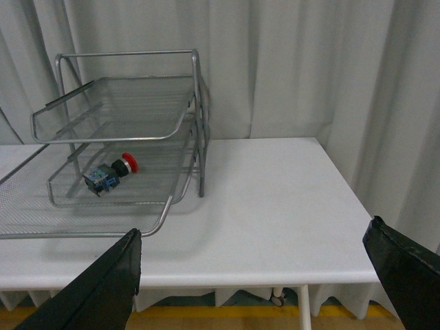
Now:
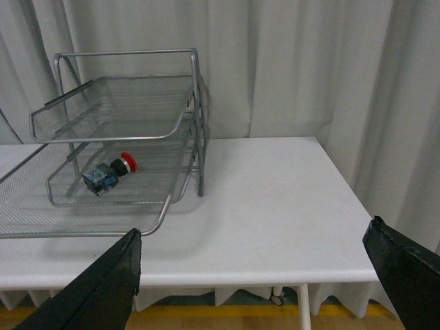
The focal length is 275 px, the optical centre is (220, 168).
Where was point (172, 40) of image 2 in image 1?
[173, 40]
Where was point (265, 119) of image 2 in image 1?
[265, 120]
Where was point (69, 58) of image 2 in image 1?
[70, 58]
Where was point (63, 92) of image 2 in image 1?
[64, 92]
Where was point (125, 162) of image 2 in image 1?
[126, 163]
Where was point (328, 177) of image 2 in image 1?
[329, 178]
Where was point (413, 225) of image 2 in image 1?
[414, 226]
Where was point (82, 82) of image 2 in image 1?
[83, 82]
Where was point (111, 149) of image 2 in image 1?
[112, 150]
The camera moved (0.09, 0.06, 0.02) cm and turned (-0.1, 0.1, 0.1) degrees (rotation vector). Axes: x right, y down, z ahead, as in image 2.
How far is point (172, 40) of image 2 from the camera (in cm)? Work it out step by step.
Match in image 1: (173, 40)
Lens distortion: small
Without the rotation = (173, 40) rotated by (0.1, -0.1, -0.1) degrees = (172, 39)
Parallax in y = 39 - 40 = -1 px, too small to triangulate
Depth by eye: about 64.4 cm
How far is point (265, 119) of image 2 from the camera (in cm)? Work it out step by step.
Match in image 1: (265, 120)
Lens distortion: small
Without the rotation = (265, 120) rotated by (0.1, -0.1, -0.1) degrees = (264, 119)
Parallax in x = 264 - 265 = -1 px, too small to triangulate
Depth by eye: about 75.4 cm
